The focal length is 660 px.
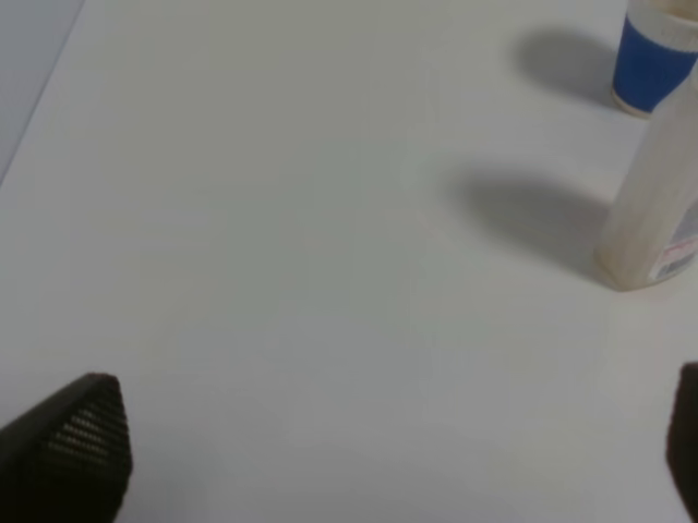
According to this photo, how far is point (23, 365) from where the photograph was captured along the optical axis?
0.387m

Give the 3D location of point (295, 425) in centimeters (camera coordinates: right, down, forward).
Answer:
(-2.8, 9.0, 35.7)

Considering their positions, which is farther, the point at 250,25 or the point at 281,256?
the point at 250,25

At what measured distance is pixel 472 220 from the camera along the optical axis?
0.429m

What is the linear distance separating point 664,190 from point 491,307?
0.371ft

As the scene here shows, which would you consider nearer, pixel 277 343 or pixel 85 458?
pixel 85 458

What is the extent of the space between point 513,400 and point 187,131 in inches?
11.77

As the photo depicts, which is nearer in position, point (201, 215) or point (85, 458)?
point (85, 458)

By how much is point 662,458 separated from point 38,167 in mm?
437

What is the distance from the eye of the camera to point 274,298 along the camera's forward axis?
40.4cm

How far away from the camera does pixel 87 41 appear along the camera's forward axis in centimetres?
55.9

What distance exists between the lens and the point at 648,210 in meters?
0.347

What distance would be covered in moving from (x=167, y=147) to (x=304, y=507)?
0.276m

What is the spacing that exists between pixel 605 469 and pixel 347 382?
0.138 m

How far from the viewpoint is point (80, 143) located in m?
0.489

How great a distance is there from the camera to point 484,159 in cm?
45.9

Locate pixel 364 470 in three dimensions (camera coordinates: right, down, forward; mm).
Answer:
(9, 109, 341)

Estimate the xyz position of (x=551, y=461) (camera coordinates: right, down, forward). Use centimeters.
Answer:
(10.3, 10.3, 33.8)

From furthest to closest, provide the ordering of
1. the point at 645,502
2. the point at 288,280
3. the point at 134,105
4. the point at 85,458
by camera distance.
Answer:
the point at 134,105, the point at 288,280, the point at 645,502, the point at 85,458

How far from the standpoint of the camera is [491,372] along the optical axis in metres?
0.368

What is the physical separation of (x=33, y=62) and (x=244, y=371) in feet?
1.041

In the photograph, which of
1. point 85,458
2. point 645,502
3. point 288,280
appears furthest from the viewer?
point 288,280

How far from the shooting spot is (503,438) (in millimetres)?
346
